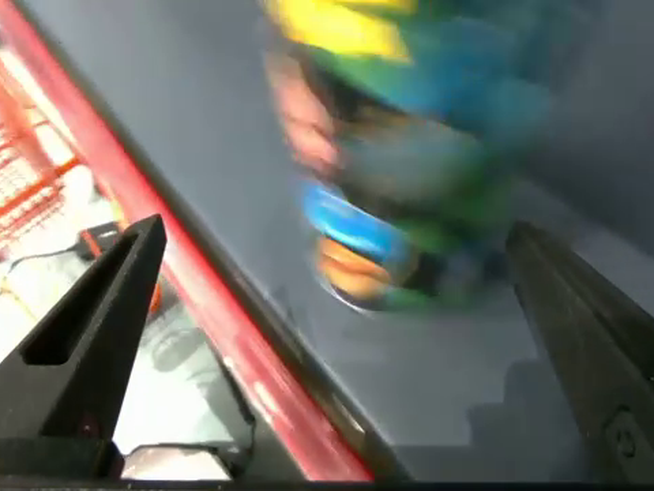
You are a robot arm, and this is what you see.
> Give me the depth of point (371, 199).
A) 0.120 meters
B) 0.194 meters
A
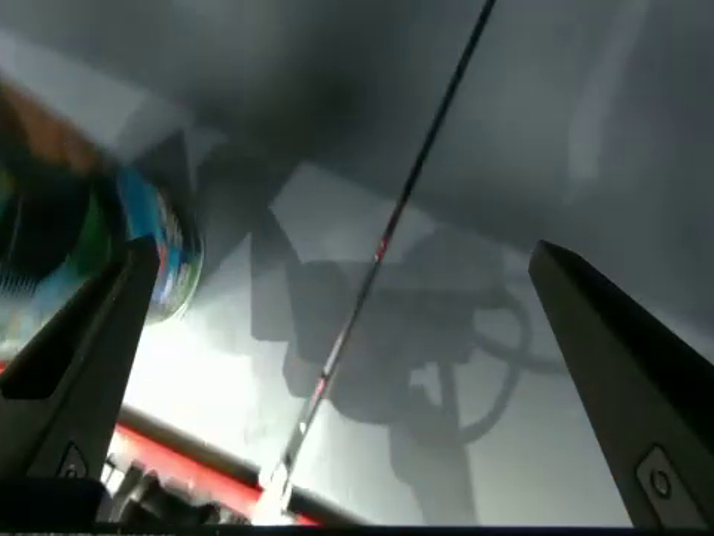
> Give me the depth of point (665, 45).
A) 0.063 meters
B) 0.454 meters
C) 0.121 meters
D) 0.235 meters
D
